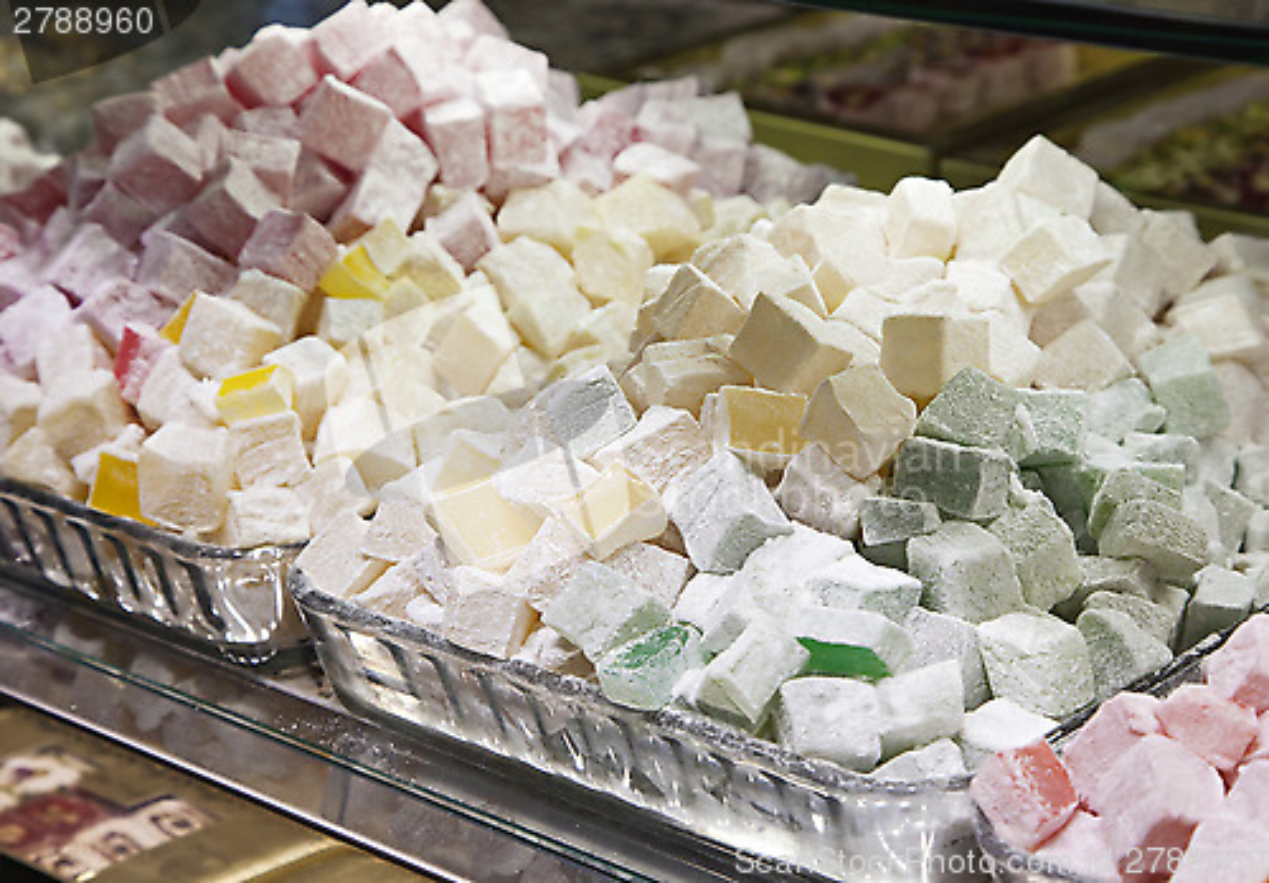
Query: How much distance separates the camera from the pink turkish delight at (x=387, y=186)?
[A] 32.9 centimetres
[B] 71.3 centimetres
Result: B
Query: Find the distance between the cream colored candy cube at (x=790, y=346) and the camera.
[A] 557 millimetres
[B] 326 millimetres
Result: A
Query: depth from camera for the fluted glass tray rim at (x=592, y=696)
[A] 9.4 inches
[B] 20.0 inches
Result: B
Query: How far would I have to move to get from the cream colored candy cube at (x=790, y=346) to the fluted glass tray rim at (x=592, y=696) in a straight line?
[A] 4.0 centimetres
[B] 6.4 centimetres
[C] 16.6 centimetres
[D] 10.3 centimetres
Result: D
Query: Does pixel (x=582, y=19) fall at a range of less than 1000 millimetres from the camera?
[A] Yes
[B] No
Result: A
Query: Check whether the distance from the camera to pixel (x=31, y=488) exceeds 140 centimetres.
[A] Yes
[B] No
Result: B
